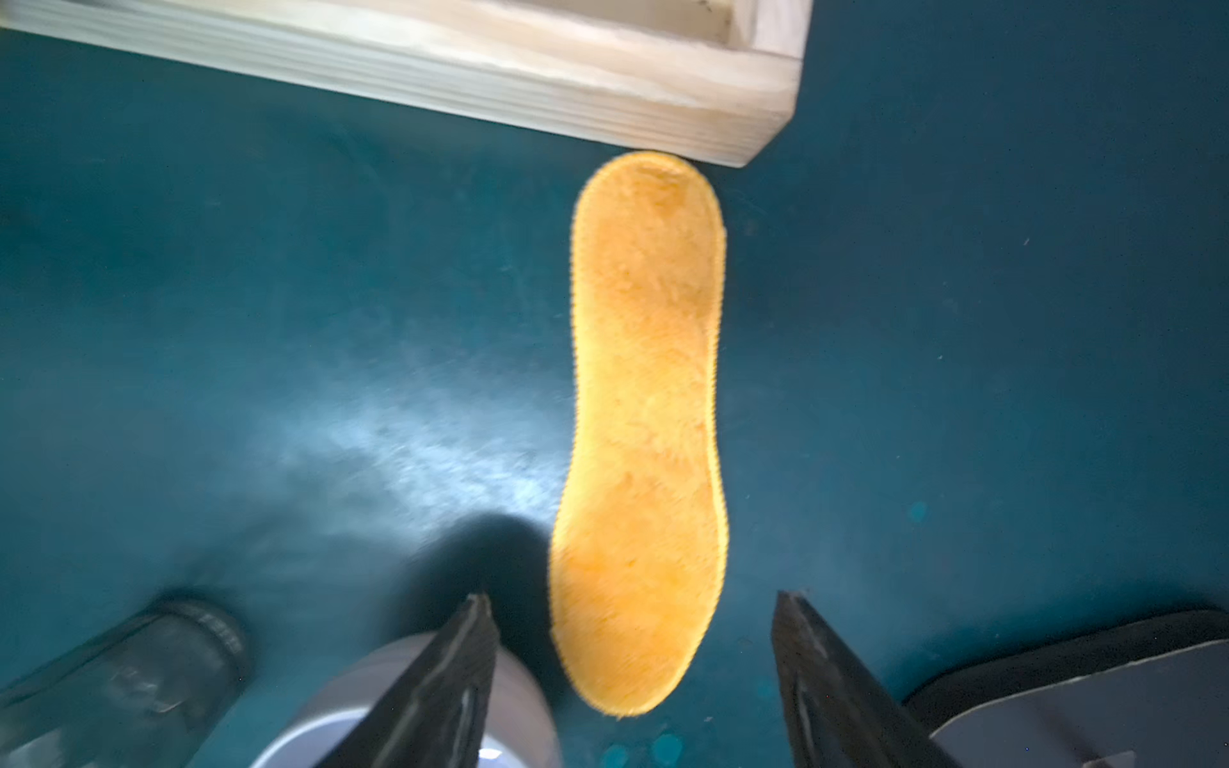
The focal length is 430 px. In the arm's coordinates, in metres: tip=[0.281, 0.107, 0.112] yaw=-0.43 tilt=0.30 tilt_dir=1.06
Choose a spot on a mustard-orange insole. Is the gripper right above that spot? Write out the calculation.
Mustard-orange insole: pixel (642, 432)
Going straight down, the gripper lands at: (626, 460)
Offset right in the picture: about 0.008 m
Offset up in the picture: about 0.012 m
Picture right, in the arm's axes = (cos(yaw), sin(yaw)) = (cos(-0.43), sin(-0.43)) = (0.909, -0.417)
Picture up, in the arm's axes = (-sin(yaw), cos(yaw)) = (0.417, 0.909)
Move = offset right * picture right + offset up * picture up = 0.008 * (0.909, -0.417) + 0.012 * (0.417, 0.909) = (0.012, 0.008) m
New position = tip + move = (0.281, 0.107) + (0.012, 0.008) = (0.293, 0.115) m
Distance to move = sqrt(0.012^2 + 0.008^2) = 0.014 m
Lined up (within 0.02 m)? 0.014 < 0.02, so yes
